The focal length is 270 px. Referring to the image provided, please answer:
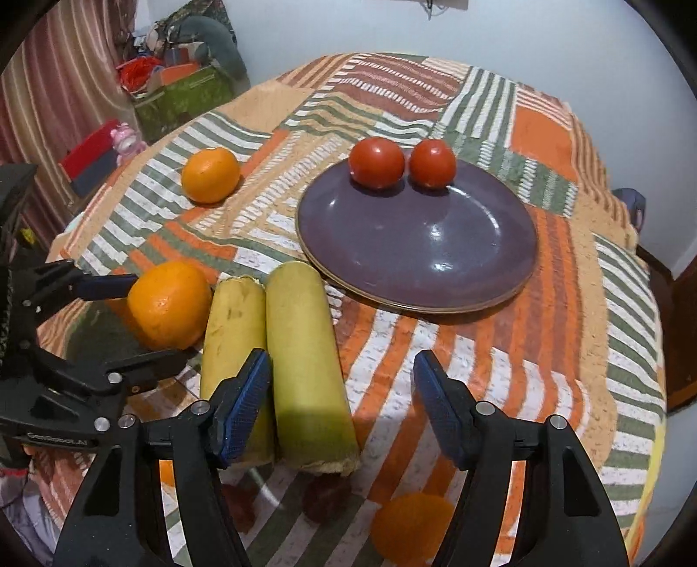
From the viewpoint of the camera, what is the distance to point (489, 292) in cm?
14.7

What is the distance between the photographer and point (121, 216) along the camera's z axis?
0.244m

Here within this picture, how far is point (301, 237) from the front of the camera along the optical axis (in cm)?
18.4

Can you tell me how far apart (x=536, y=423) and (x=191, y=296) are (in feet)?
0.577

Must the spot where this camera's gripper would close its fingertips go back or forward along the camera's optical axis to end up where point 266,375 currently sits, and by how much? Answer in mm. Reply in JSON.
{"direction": "back", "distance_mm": 23}

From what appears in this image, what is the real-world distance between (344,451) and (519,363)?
111mm

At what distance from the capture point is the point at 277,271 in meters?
0.152

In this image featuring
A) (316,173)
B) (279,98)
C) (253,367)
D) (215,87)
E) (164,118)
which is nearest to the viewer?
(253,367)

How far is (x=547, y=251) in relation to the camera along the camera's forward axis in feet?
0.586

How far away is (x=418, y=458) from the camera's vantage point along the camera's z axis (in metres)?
0.106

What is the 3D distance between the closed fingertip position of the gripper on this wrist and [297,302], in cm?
3.8

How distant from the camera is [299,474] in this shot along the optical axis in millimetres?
108

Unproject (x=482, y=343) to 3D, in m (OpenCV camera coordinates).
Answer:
(0.083, 0.031, 0.139)

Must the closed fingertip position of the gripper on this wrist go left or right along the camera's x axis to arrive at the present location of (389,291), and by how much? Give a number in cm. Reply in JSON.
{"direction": "right", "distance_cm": 2.8}

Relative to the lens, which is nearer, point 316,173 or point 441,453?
point 441,453

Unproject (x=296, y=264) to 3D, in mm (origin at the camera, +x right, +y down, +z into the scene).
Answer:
(-25, -14, 152)

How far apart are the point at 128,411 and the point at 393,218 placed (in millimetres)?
237

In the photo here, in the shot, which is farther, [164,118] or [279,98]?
[164,118]

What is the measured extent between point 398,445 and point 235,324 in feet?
0.329

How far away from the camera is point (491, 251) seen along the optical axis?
0.173 metres

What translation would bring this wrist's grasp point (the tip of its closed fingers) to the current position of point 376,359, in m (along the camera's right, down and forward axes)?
(0.018, 0.001, 0.011)

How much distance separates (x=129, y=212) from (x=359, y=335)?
31.3cm

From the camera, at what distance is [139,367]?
103 mm

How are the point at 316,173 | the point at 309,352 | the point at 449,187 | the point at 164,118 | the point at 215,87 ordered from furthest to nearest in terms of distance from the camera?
the point at 215,87
the point at 164,118
the point at 316,173
the point at 449,187
the point at 309,352

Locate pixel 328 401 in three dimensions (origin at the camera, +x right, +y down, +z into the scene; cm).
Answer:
(-0.5, 4.8, 10.7)

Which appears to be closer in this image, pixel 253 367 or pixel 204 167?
pixel 253 367

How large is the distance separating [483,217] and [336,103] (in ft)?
0.875
